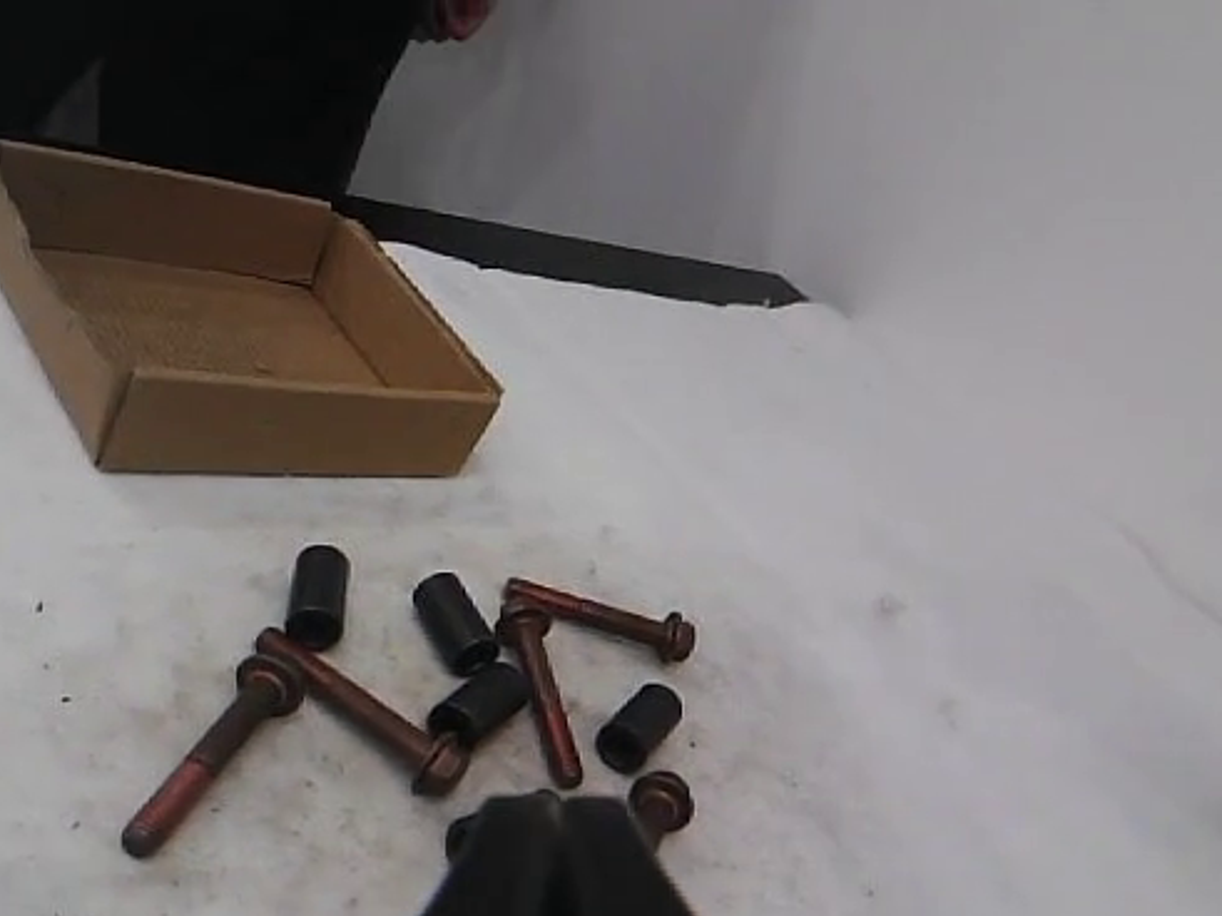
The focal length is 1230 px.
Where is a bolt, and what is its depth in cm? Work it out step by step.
Pixel: (660, 802)
Opposite edges: (644, 774), (679, 829)
Apparent span = √((679 − 644)² + (829 − 774)²) = 65 px
Actual span ≈ 1.9 cm
Depth = focal length × actual span ÷ apparent span = 1230 × 1.9 ÷ 65 = 36.0 cm
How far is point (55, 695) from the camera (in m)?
0.316
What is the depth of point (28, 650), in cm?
32.4
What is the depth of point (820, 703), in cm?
48.1
